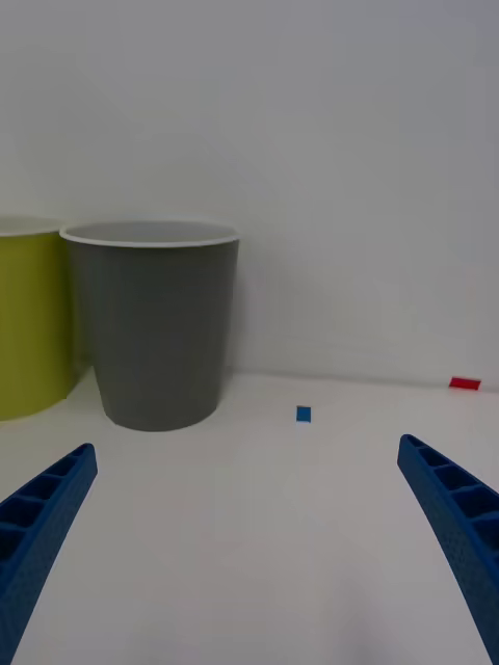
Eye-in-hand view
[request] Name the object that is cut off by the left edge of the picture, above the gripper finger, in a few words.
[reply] A yellow-green bin or cup
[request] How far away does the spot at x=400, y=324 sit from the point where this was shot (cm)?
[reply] 60.4 cm
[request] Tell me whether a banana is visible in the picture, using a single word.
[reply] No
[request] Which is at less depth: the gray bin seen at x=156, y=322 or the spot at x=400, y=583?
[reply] the spot at x=400, y=583
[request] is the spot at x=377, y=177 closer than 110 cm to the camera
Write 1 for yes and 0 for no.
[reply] 1
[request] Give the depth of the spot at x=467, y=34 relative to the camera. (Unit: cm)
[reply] 45.8 cm
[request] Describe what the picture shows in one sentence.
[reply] Two blue gripper fingers reach over a white surface with a gray tapered container, a yellow-green one beside it, a small blue square and a small red piece near a white wall.
